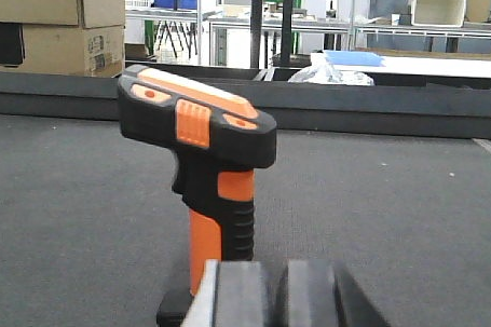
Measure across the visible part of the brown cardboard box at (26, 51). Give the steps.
True size ≈ 8.4 cm
Opposite edges: (26, 71), (27, 24)
Apparent size = √((27 - 26)² + (71 - 24)²) = 47 px
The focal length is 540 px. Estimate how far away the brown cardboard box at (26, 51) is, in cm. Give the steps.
Distance = focal length × true size / apparent size = 540 × 8.4 / 47 = 96.5 cm
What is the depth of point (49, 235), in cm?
53.5
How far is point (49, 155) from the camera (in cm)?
77.4
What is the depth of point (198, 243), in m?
0.371
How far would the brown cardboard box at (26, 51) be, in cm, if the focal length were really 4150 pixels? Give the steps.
Distance = focal length × true size / apparent size = 4150 × 8.4 / 47 = 741.7 cm
